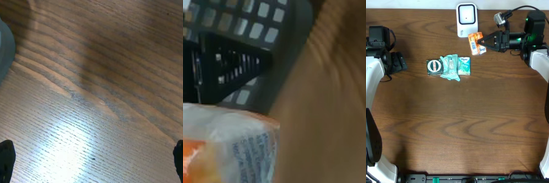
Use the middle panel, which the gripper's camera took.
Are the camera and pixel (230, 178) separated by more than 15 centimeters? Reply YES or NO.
NO
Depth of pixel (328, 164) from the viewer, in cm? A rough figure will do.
44
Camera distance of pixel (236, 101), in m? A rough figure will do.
0.61
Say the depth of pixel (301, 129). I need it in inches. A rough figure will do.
20
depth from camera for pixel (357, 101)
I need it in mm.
419
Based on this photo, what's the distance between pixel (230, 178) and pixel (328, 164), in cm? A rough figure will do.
37
